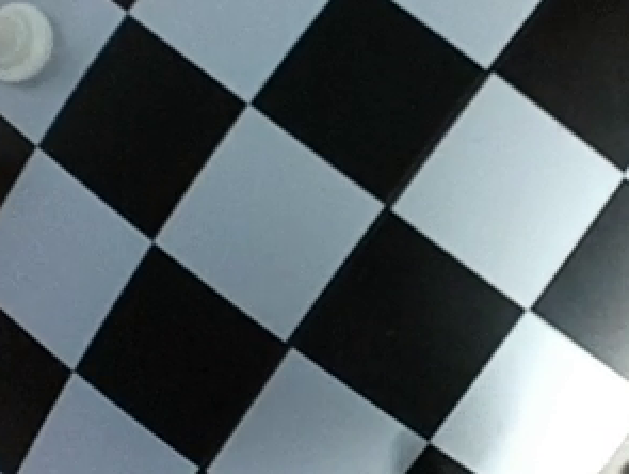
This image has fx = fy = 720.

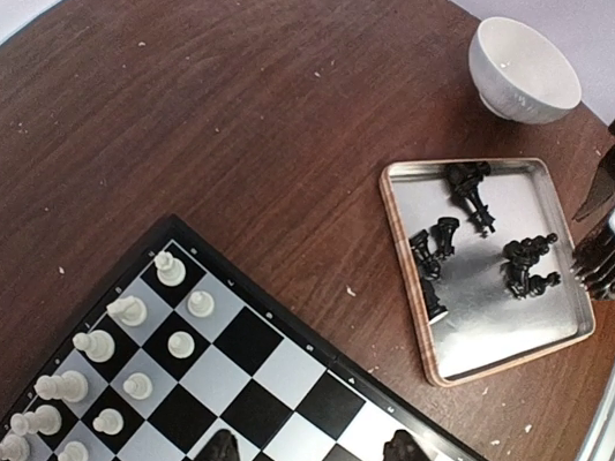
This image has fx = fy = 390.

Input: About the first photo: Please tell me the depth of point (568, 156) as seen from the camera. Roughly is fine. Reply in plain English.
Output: It's about 13 centimetres away.
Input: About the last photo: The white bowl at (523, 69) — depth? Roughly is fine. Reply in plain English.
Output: I'd say 34 centimetres.
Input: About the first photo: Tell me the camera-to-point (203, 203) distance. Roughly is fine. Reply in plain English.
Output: It's about 13 centimetres away.
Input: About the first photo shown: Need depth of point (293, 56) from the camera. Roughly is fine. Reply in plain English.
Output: The depth is 13 centimetres.
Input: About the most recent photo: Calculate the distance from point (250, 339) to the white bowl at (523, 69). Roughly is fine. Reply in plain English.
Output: Estimated: 37 centimetres.
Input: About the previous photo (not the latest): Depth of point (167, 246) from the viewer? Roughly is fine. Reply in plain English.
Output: It's about 14 centimetres away.
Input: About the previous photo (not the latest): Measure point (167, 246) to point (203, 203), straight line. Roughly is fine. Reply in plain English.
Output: 1 centimetre or so.
